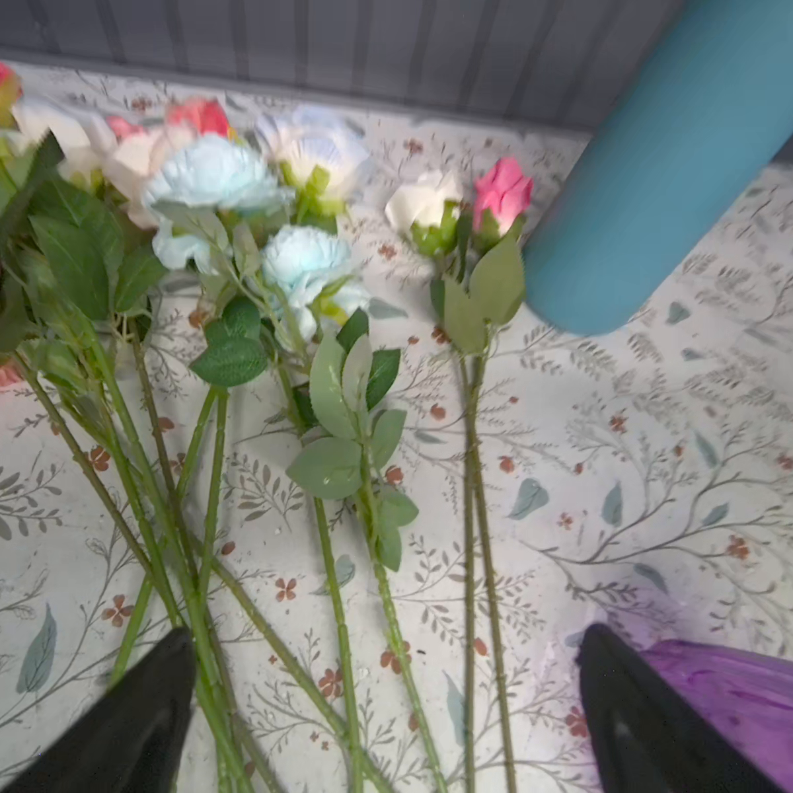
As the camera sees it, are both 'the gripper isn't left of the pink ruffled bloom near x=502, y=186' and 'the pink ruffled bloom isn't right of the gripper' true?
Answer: no
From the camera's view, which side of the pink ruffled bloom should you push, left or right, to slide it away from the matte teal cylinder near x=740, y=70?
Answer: right
